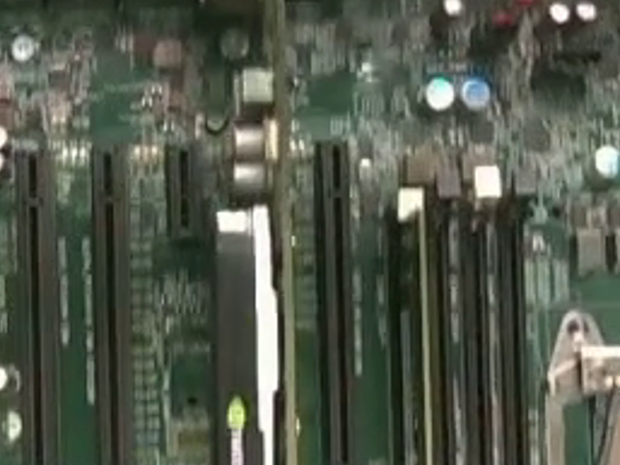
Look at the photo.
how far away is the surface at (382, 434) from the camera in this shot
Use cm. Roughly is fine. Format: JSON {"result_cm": 26}
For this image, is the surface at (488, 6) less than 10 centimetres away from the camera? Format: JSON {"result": false}
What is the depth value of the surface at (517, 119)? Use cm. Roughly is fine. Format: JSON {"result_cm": 27}
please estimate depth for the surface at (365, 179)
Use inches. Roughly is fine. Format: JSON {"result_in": 11}
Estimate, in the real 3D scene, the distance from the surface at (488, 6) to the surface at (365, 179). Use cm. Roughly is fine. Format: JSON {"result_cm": 6}
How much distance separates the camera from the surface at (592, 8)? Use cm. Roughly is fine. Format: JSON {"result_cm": 27}
